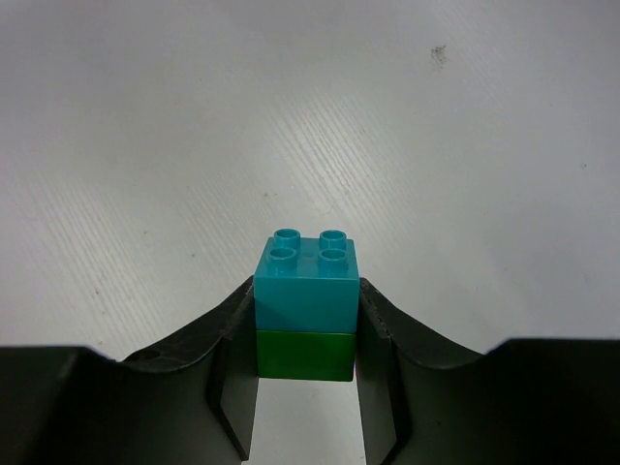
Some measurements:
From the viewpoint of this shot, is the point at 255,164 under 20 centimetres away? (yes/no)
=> no
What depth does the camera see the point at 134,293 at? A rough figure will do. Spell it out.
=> twenty-seven centimetres
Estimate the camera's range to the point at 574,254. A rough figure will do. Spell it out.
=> twenty-eight centimetres
